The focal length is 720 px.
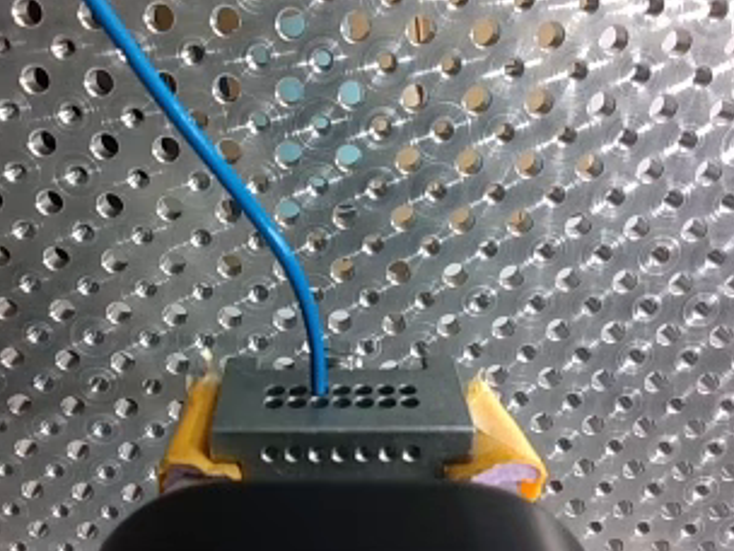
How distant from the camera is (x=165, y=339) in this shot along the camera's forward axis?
0.871 feet

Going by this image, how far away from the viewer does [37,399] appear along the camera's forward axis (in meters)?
0.272

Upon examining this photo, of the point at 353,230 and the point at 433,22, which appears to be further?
the point at 353,230

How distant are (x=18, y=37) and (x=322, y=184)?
105mm

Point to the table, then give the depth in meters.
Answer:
[641,233], 0.260 meters

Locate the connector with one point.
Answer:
[344,419]

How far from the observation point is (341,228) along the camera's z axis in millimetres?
252

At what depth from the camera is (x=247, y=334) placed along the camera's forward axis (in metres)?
0.267

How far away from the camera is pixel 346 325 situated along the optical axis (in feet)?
0.879

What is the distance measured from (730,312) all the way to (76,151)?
0.777 feet

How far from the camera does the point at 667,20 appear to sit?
233 mm

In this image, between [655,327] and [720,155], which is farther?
[655,327]

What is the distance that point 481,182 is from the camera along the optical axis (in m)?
0.249

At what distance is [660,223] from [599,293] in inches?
1.22

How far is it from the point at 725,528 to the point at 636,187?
0.524 ft

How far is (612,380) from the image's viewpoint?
0.920 ft

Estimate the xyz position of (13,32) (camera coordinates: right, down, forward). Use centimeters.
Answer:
(-11.0, -7.5, 22.4)

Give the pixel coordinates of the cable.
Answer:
(232, 187)

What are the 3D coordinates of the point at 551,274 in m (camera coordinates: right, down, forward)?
(0.066, 0.000, 0.263)

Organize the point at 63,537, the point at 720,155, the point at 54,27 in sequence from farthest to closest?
1. the point at 63,537
2. the point at 720,155
3. the point at 54,27
